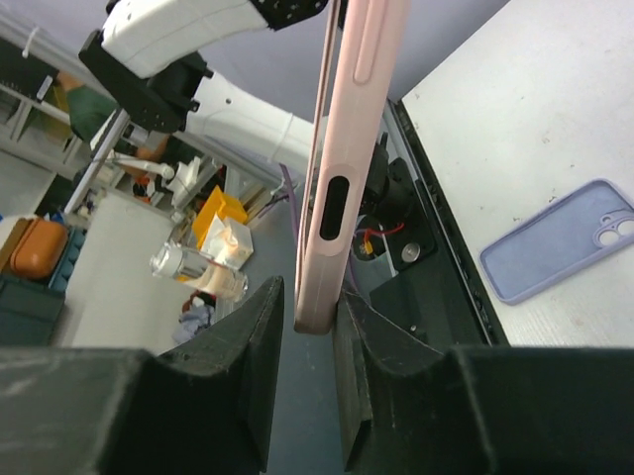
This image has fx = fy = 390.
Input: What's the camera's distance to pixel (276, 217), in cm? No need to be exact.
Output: 90
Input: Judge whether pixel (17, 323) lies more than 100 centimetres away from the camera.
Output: Yep
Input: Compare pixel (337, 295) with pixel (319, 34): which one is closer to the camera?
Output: pixel (337, 295)
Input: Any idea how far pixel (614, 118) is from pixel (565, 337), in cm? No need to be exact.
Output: 24
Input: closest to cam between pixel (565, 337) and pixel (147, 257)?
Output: pixel (565, 337)
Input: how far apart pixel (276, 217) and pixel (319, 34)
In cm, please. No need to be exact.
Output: 40
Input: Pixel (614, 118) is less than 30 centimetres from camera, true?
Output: Nope
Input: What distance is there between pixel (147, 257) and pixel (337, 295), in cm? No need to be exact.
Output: 291
